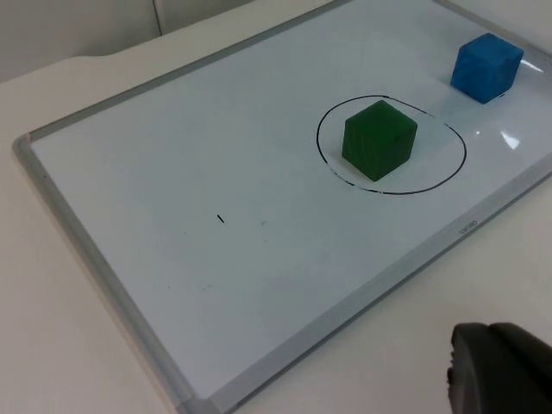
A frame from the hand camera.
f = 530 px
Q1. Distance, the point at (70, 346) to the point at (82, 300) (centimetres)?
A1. 4.2

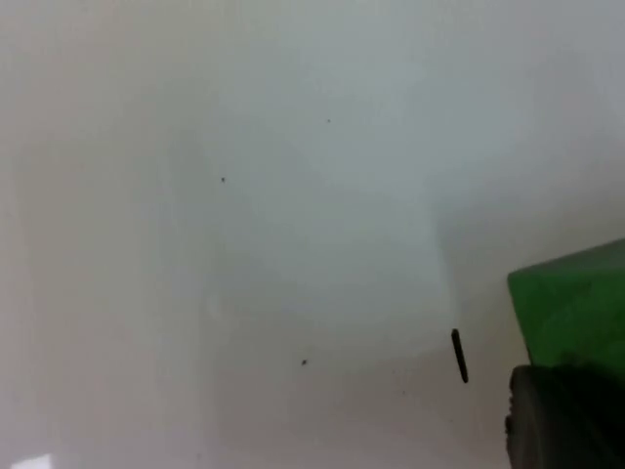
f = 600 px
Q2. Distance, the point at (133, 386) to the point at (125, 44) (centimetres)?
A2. 7.9

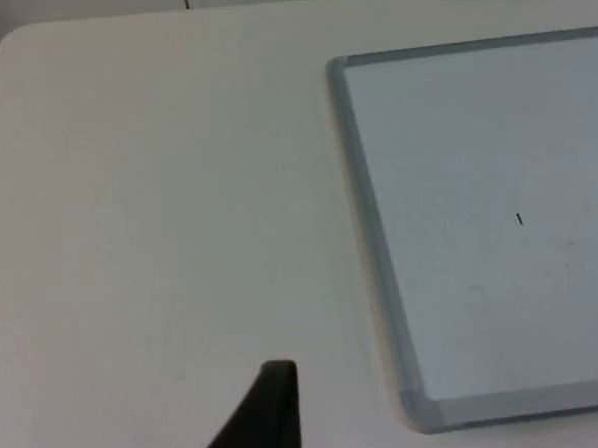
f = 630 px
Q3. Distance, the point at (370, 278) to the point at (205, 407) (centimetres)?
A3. 15.0

